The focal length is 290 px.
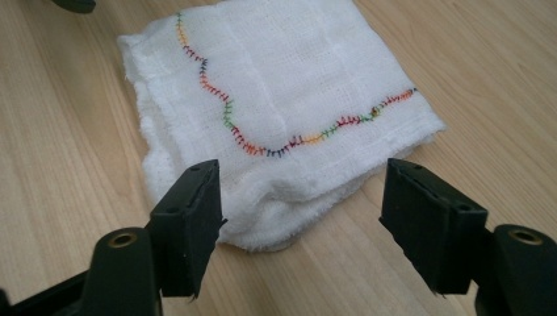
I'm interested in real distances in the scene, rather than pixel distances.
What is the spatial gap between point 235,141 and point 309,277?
7.2cm

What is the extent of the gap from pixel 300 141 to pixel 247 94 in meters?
0.036

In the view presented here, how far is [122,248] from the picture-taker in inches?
2.41

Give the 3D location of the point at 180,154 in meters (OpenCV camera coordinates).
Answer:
(-0.043, -0.001, 0.127)

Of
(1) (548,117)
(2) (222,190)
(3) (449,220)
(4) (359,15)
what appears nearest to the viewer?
(3) (449,220)

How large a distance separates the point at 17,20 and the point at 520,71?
0.353 meters

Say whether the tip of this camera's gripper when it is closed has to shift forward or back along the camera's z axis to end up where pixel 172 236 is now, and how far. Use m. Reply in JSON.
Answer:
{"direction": "back", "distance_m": 0.047}

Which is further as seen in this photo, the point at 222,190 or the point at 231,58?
the point at 231,58

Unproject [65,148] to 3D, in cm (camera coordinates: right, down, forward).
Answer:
(-10.6, -0.5, 14.1)

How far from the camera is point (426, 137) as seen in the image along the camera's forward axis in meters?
0.153

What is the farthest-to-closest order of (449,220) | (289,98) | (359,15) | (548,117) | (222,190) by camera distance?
(548,117), (359,15), (289,98), (222,190), (449,220)

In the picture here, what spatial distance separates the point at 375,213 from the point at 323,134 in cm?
5.1

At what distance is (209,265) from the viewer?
0.129 metres

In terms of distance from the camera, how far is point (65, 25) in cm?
17.3

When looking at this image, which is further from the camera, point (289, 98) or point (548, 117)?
point (548, 117)

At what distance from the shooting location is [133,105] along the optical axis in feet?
0.515

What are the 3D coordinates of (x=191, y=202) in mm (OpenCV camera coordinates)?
(-22, 11, 71)

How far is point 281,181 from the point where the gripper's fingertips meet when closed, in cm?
2.1

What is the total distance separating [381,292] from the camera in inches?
5.36

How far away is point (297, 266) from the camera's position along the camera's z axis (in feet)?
0.443

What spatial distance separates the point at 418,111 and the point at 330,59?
56mm

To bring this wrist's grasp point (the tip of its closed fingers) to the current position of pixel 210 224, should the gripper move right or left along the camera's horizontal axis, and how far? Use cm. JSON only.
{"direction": "left", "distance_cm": 2.9}

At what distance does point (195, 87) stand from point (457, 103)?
0.580 ft

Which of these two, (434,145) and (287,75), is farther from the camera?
(434,145)

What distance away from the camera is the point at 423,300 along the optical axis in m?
0.137

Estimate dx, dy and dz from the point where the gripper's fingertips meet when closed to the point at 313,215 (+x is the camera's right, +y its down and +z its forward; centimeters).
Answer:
(0.8, 2.1, 2.4)

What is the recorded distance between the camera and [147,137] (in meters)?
0.136
